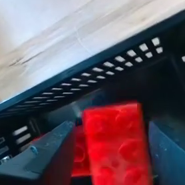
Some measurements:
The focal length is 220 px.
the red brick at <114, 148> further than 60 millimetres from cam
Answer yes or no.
Yes

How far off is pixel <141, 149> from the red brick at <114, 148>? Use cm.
~1.5 centimetres

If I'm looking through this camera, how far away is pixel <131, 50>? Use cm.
~11.6 centimetres

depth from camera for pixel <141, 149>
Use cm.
~11.2 centimetres

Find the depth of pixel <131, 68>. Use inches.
~5.9 inches

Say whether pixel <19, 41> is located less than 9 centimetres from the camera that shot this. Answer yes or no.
No

